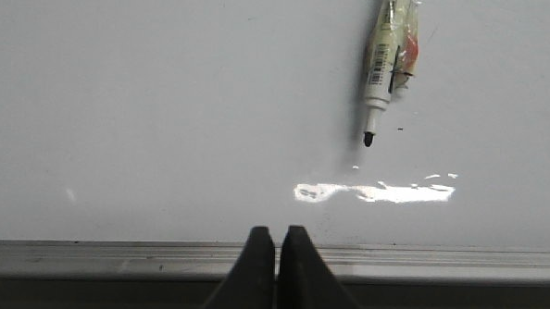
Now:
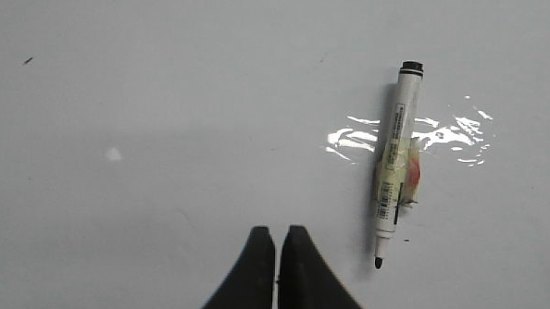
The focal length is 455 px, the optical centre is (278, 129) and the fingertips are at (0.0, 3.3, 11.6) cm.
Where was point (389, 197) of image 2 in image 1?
[384, 59]
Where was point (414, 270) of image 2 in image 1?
[409, 163]
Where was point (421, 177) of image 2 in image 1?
[419, 55]
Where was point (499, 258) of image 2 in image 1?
[507, 154]
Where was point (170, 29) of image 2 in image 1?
out of view
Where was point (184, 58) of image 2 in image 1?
out of view
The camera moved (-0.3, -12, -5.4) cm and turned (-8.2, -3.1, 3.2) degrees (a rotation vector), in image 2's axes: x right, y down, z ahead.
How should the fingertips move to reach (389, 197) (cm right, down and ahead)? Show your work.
In image 1: (384, 59)
Lens distortion: small
Corrected for the turn = (384, 59) rotated by (8.2, 3.1, -3.2) degrees = (408, -18)
Shift in y = -18 - 197 = -215 px
Pixels from centre = -18 - 129 = -147 px
Depth = (focal length · move down - pixels from centre · move ahead) / shift = (455 · (-12) - (-147) · (-5.4)) / (-215) = (-5460 - 793.8) / (-215) = -6253.8 / (-215) = 29.1 cm
Right of the camera = (x - centre x) · depth / focal length = (389 - 278) · 29.1 / 455 = 7.1 cm
Down from the camera = (y - centre y) · depth / focal length = (197 - 129) · 29.1 / 455 = 4.3 cm
Offset = (right, down, depth) - fingertips = (7.1, 4.3, 29.1) - (0.0, 3.3, 11.6) = (7.1, 1.0, 17.5) cm
Would the fingertips close on that exact spot? no
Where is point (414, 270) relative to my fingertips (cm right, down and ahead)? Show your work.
In image 1: (409, 163)
Lens distortion: small
Corrected for the turn = (409, 163) rotated by (8.2, 3.1, -3.2) degrees = (436, 90)
Shift in y = 90 - 270 = -180 px
Pixels from centre = 90 - 129 = -39 px
Depth = (focal length · move down - pixels from centre · move ahead) / shift = (455 · (-12) - (-39) · (-5.4)) / (-180) = (-5460 - 210.6) / (-180) = -5670.6 / (-180) = 31.5 cm
Right of the camera = (x - centre x) · depth / focal length = (414 - 278) · 31.5 / 455 = 9.4 cm
Down from the camera = (y - centre y) · depth / focal length = (270 - 129) · 31.5 / 455 = 9.8 cm
Offset = (right, down, depth) - fingertips = (9.4, 9.8, 31.5) - (0.0, 3.3, 11.6) = (9.4, 6.5, 19.9) cm
Would the fingertips close on that exact spot? no
